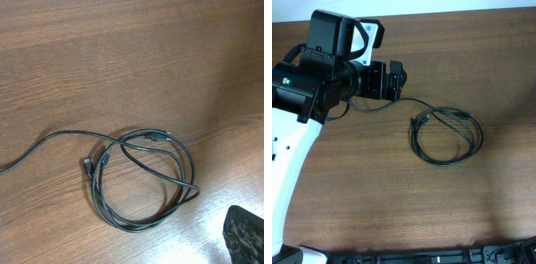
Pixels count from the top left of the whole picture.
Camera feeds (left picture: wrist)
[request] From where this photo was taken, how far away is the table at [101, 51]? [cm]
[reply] 46.2
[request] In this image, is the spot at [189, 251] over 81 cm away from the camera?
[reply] no
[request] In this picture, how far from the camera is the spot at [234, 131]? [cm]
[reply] 54.2
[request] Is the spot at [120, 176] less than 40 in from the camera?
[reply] yes
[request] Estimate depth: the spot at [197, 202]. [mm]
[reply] 471
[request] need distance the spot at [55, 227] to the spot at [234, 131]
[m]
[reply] 0.419
